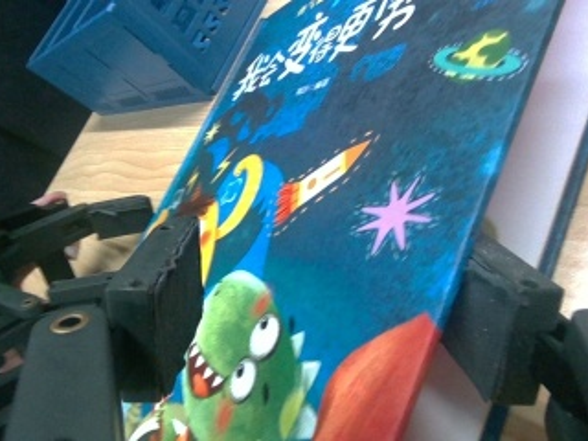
<question>how far apart the spot at pixel x=68, y=293 and the spot at pixel x=250, y=195
[millimeters]</question>
<answer>95mm.</answer>
<question>Does the spot at pixel x=245, y=136 appear closer to the camera than the spot at pixel x=429, y=59 in this picture?</question>
<answer>No.</answer>
<question>What's the length of the vector from the spot at pixel x=394, y=416 to the raised cover seen at x=348, y=184, in millimeters?</question>
<answer>77mm.</answer>
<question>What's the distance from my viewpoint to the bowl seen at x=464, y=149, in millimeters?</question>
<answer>No bowl visible.</answer>
